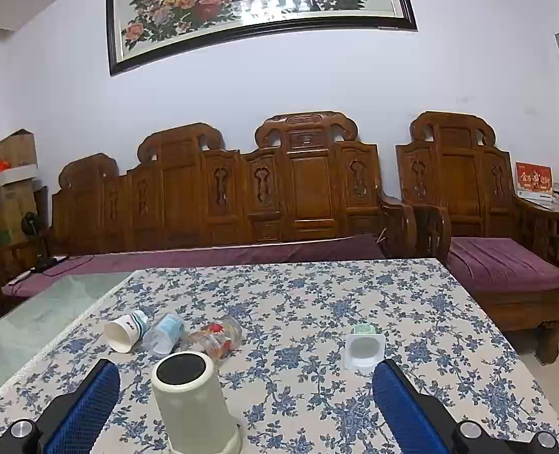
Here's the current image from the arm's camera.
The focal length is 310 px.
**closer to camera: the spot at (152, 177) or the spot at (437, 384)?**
spot at (437, 384)

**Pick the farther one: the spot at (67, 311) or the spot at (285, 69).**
spot at (285, 69)

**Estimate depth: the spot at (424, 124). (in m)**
1.5

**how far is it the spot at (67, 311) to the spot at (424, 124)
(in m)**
1.8

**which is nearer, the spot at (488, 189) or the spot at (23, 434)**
spot at (23, 434)

